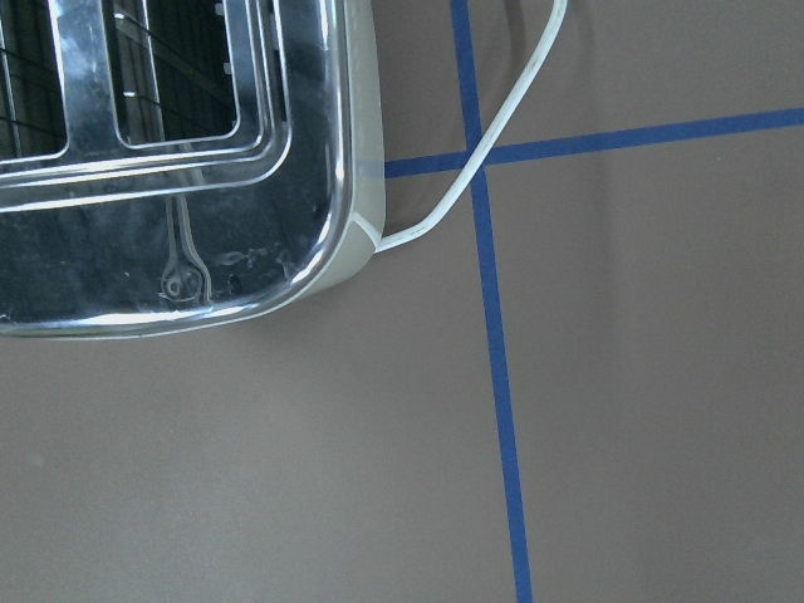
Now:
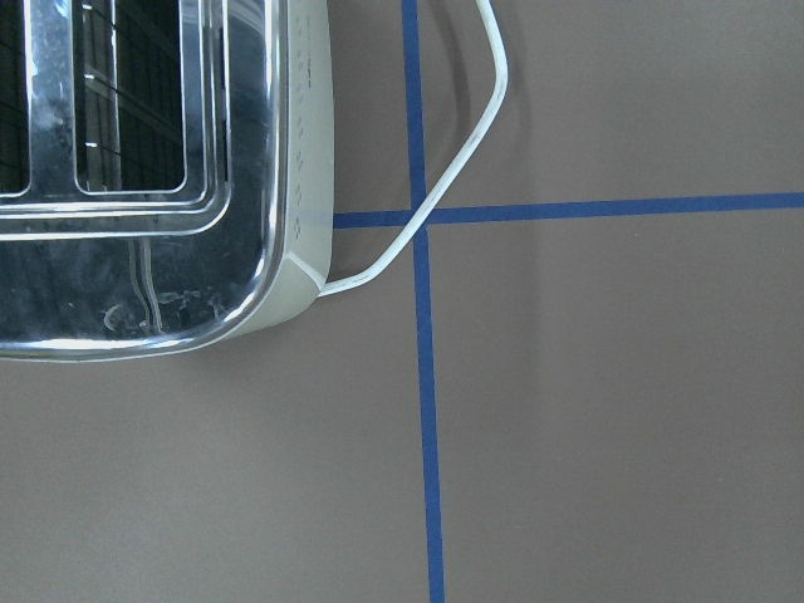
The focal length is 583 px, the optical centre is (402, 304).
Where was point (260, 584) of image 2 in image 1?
[337, 552]
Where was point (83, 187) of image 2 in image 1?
[125, 141]
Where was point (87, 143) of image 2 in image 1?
[124, 92]
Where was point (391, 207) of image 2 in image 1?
[444, 150]
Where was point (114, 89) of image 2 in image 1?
[147, 31]
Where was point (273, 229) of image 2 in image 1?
[339, 174]
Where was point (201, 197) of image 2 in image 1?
[258, 142]
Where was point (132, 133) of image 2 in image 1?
[169, 83]
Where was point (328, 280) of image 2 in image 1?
[384, 235]
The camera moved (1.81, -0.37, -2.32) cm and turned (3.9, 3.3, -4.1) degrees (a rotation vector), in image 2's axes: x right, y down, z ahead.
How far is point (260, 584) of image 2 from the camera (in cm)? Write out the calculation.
Match in image 1: (337, 552)
Lens distortion: small
Corrected for the turn = (337, 552) rotated by (-3.9, -3.3, 4.1) degrees = (280, 596)
Parallax in x = 280 − 260 = 20 px
Pixels from centre = 280 − 402 = -122 px
Depth = (focal length × move right − pixels from centre × move ahead) / parallax = (583 × 1.81 − (-122) × (-2.32)) / 20 = (1055.23 − 283.04) / 20 = 772.19 / 20 = 38.6 cm
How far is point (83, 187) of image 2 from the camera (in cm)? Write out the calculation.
Match in image 1: (125, 141)
Lens distortion: small
Corrected for the turn = (125, 141) rotated by (-3.9, -3.3, 4.1) degrees = (99, 158)
Parallax in y = 158 − 187 = -29 px
Pixels from centre = 158 − 304 = -146 px
Depth = (focal length × move down − pixels from centre × move ahead) / parallax = (583 × (-0.37) − (-146) × (-2.32)) / (-29) = (-215.71 − 338.72) / (-29) = -554.43 / (-29) = 19.1 cm
